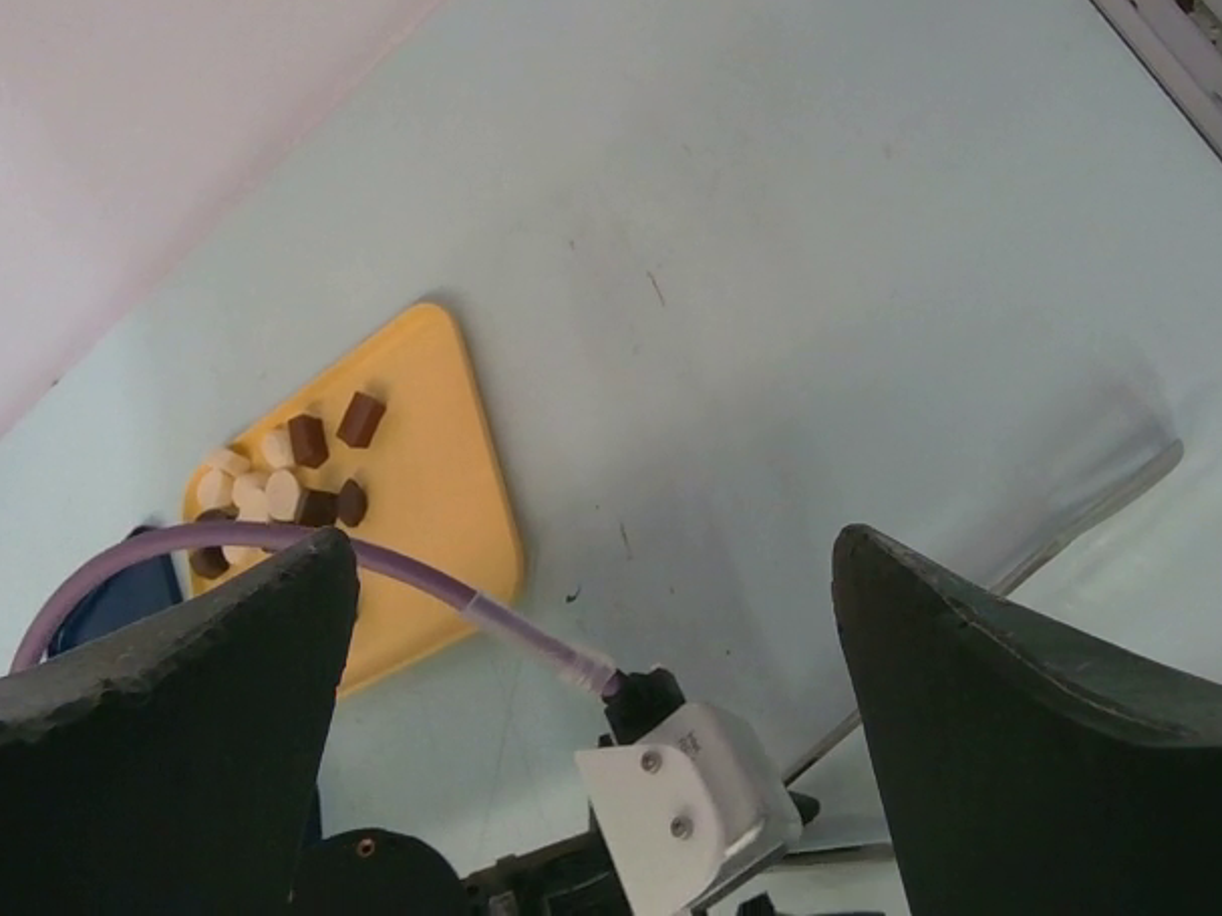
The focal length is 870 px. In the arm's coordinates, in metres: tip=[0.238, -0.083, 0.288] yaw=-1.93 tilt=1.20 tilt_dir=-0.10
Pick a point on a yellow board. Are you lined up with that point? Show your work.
Yellow board: at (425, 472)
Going straight down, the gripper lands at: (959, 599)
Gap right in the image ≈ -0.317 m
Gap up in the image ≈ 0.091 m
Image right, in the arm's axes = (cos(yaw), sin(yaw)) = (cos(-1.93), sin(-1.93)) = (-0.352, -0.936)
Image up, in the arm's axes = (-sin(yaw), cos(yaw)) = (0.936, -0.352)
Move = gap right × image right + gap up × image up = -0.317 × (-0.352, -0.936) + 0.091 × (0.936, -0.352) = (0.197, 0.265) m
Goal = tip + move = (0.238, -0.083) + (0.197, 0.265) = (0.435, 0.182) m
Length of the move = √(0.197² + 0.265²) = 0.330 m
Lined up (within 0.02 m)? 0.330 ≥ 0.02, so no
